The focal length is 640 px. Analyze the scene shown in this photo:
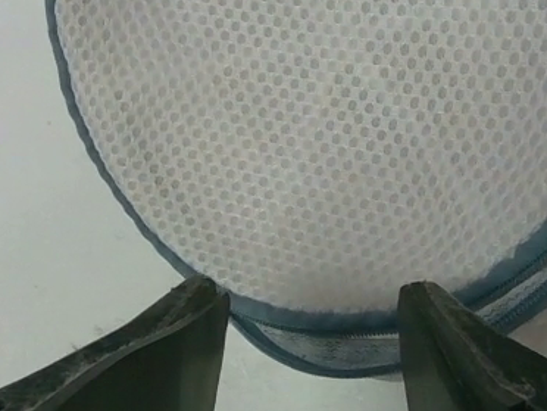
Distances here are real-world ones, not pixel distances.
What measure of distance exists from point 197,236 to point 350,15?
7.3 centimetres

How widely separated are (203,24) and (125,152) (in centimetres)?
4.4

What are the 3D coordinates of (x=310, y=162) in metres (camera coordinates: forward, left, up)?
(0.169, -0.010, 0.011)

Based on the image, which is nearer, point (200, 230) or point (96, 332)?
point (200, 230)

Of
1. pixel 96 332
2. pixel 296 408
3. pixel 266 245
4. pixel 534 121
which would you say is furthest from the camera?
pixel 96 332

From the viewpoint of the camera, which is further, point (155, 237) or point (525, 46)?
point (155, 237)

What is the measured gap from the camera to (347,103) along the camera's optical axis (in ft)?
0.54

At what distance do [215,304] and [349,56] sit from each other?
0.07 meters

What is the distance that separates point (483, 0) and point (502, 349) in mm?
92

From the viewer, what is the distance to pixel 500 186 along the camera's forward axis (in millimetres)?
147

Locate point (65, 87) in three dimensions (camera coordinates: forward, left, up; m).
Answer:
(0.197, 0.062, 0.035)

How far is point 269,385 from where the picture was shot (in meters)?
0.21

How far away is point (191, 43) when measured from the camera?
0.18m

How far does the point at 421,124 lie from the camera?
0.518ft

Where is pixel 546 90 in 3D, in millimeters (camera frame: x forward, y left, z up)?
(145, -64, 27)

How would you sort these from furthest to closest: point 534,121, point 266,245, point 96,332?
point 96,332 → point 266,245 → point 534,121

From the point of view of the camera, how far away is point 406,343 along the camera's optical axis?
14.1cm

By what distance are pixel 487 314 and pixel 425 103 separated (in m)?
0.05

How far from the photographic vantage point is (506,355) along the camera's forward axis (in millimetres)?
93

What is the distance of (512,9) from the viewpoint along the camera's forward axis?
149mm

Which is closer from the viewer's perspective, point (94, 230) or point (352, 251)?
point (352, 251)

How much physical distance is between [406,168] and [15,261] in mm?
180

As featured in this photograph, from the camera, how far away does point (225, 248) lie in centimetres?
17.9
